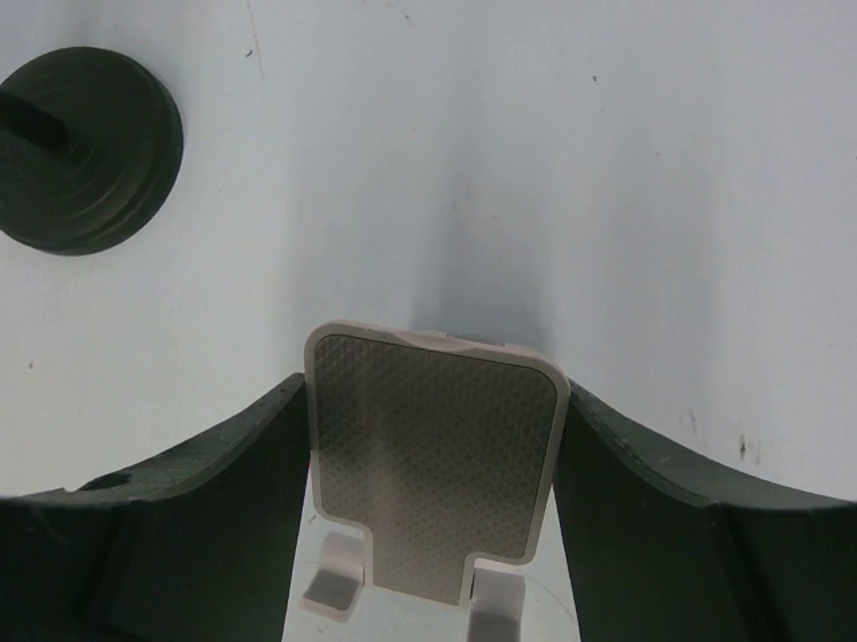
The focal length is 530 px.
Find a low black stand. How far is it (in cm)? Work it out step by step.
Position in the image: (90, 123)
Opposite edges: (91, 48), (91, 252)
Size in pixels = 252 - 48 = 204 px
Actual size ≈ 10.7 cm
Distance = focal length * actual size / size in pixels = 530 * 10.7 / 204 = 27.8 cm
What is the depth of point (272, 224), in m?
0.261
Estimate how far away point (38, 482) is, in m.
0.254
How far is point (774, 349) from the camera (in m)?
0.226
